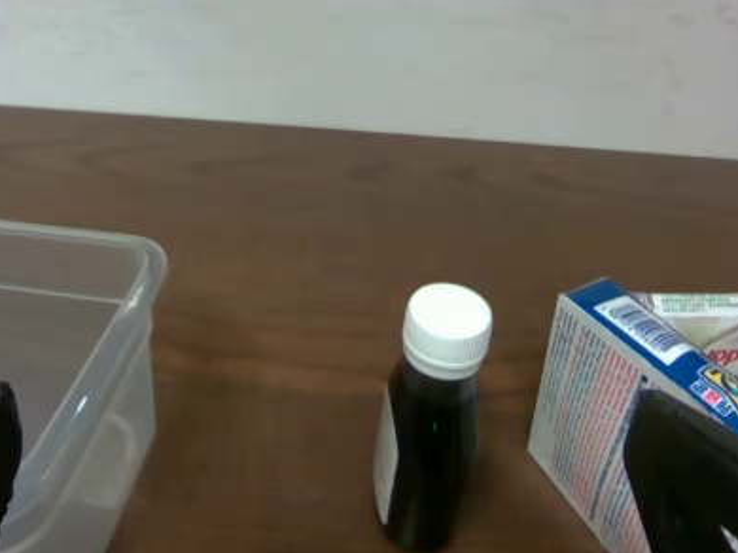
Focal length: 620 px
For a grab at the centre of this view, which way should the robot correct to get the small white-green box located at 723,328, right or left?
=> Right.
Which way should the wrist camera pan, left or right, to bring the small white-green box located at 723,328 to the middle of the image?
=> Right.
